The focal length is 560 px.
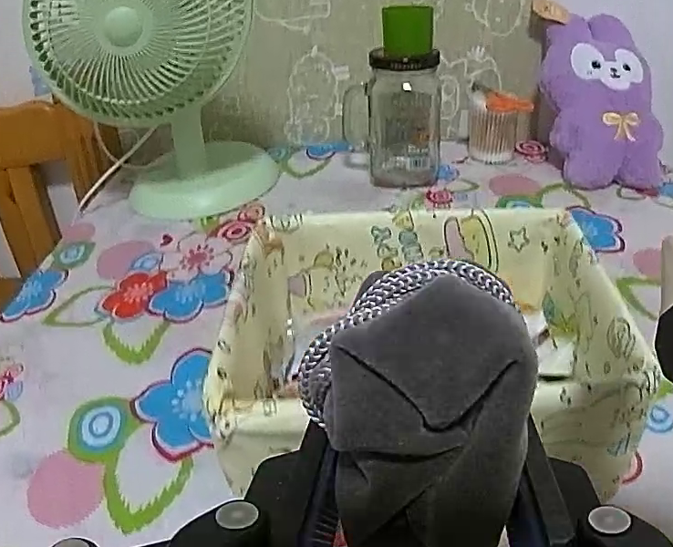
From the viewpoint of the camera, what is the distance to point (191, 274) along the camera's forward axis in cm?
47.4

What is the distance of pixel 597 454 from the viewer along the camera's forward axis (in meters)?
0.230

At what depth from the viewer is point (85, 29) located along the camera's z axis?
410 mm

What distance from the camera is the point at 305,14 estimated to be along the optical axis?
614 millimetres

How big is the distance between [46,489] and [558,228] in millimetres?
355

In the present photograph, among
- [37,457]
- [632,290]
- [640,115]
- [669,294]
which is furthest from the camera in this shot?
[640,115]

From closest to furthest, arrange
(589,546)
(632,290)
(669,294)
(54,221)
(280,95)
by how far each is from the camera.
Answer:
1. (589,546)
2. (669,294)
3. (632,290)
4. (280,95)
5. (54,221)

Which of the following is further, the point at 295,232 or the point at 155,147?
the point at 155,147

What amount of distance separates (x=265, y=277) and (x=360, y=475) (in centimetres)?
24.7

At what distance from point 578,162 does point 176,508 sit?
1.640 feet

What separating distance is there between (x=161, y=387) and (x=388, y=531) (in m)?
0.309

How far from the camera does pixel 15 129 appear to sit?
659 mm

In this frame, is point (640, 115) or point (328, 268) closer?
point (328, 268)

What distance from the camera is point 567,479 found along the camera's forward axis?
0.270 feet

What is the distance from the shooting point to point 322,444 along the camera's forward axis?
0.097 metres

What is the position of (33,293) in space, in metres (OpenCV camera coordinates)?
(-0.284, 0.019, 0.468)

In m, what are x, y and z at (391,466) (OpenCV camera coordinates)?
(0.008, 0.028, 0.079)

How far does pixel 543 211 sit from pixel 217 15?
1.007 ft

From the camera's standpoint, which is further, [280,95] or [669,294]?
[280,95]

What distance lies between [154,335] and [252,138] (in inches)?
14.62

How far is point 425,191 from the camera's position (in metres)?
0.570

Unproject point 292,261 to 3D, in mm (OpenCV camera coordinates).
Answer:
(-27, -7, 346)

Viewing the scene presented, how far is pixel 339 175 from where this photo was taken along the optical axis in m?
0.619
